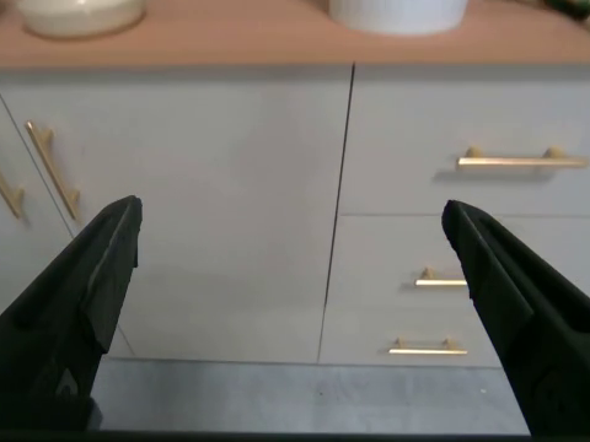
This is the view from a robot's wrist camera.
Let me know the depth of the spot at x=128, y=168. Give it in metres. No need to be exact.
Approx. 0.48 m
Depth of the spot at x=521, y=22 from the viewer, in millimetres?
Approx. 445 mm
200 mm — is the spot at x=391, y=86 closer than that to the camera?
No
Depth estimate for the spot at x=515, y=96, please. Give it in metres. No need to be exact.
Approx. 0.44 m
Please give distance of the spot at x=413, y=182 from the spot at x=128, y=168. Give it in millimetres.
Approx. 356 mm
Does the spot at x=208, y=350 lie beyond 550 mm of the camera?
Yes
